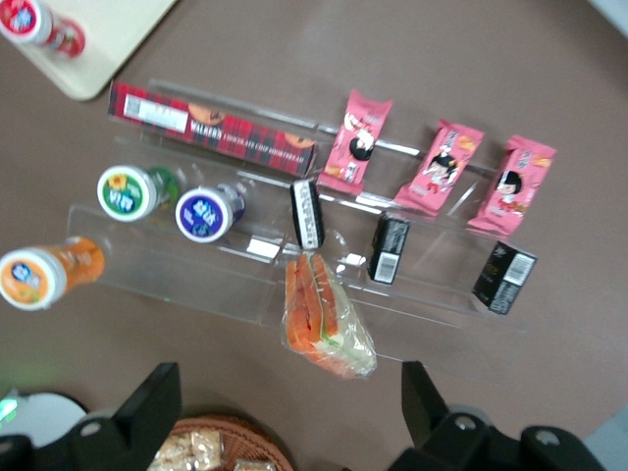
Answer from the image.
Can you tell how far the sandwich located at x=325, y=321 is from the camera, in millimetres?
about 315 millimetres
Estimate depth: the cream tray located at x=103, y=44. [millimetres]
about 511 millimetres
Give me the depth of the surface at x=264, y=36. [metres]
about 0.502 metres
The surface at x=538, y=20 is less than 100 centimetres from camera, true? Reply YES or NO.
YES
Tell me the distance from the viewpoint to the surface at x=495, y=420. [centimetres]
about 58.9 centimetres
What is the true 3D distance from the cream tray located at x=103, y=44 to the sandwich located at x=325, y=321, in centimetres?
about 48.8 centimetres
